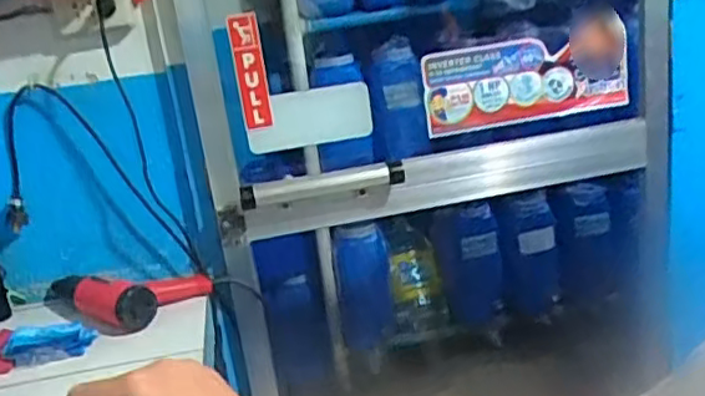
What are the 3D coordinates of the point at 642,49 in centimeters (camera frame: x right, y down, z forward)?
(61.6, -31.6, 153.4)

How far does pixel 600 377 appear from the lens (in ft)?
6.907

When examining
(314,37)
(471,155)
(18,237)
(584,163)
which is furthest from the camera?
(314,37)

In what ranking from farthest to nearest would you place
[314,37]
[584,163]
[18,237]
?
[314,37] → [584,163] → [18,237]

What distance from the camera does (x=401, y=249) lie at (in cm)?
219.0

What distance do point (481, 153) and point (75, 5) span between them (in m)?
0.782

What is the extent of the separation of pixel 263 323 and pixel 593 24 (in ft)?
3.023

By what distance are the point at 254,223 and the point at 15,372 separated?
441 millimetres

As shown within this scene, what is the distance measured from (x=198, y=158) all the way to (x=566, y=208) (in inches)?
38.86

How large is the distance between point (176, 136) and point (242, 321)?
37.3 centimetres

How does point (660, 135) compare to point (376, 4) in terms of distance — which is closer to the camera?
point (660, 135)

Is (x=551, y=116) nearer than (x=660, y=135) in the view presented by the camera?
Yes

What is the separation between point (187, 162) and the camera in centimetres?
129.1

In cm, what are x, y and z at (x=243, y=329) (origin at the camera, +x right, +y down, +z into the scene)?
(-20.8, 25.1, 137.9)

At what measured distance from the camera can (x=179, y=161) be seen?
128.2cm

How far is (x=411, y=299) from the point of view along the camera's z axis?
2.418 metres

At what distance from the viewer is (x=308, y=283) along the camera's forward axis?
2339 mm

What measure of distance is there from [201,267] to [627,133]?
990 mm

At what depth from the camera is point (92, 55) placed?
3.867 feet

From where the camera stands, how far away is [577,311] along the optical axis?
80.80 inches

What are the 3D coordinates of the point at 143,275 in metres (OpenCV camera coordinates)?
(-0.388, 0.145, 1.342)

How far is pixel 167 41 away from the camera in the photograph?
54.55 inches
